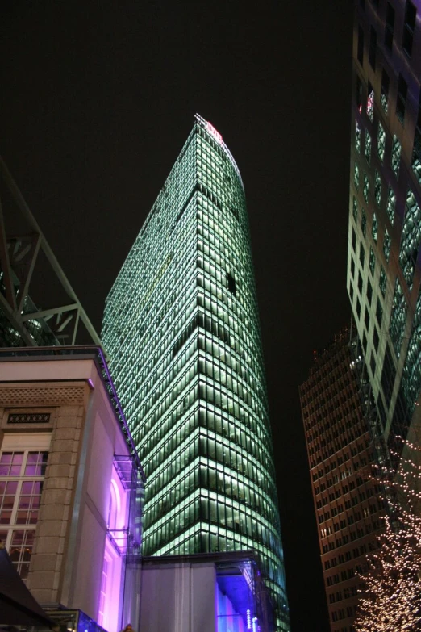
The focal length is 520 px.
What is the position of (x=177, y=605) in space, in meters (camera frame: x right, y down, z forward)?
(-1.94, 17.20, 30.66)

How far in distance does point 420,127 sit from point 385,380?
2838cm

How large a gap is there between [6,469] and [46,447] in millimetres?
1666

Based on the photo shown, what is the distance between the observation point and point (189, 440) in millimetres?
71000

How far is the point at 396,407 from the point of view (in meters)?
52.1

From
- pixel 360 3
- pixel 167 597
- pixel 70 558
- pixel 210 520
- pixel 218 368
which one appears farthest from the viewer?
pixel 218 368

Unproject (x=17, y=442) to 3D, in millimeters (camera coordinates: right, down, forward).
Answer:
(-7832, 5134, 20922)

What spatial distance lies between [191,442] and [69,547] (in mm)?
53176

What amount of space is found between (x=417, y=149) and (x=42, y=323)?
31.9 meters

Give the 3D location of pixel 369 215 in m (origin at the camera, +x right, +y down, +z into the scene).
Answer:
(17.02, -10.68, 55.12)

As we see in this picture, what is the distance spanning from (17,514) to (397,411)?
41.9m

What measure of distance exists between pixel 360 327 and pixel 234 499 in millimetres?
28065

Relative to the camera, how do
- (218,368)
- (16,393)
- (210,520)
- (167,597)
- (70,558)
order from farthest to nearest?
(218,368), (210,520), (167,597), (16,393), (70,558)

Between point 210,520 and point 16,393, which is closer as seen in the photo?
point 16,393

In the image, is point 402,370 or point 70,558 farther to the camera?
point 402,370

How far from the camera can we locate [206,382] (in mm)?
75062

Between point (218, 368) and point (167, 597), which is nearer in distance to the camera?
point (167, 597)

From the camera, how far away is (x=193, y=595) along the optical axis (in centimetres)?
3138

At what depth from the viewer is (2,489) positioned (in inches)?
769

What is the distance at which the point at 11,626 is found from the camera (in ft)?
45.7

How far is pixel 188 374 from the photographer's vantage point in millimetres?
77688

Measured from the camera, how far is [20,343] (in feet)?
126

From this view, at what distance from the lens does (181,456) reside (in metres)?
71.8
